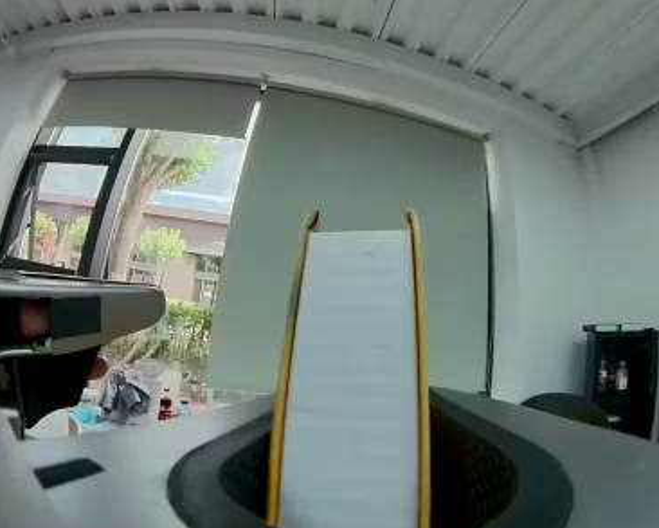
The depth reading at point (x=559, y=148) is 1.76 m.
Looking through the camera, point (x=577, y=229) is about 1.63 m away.
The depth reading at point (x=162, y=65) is 1.56 m.
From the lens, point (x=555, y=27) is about 1.01 m away.
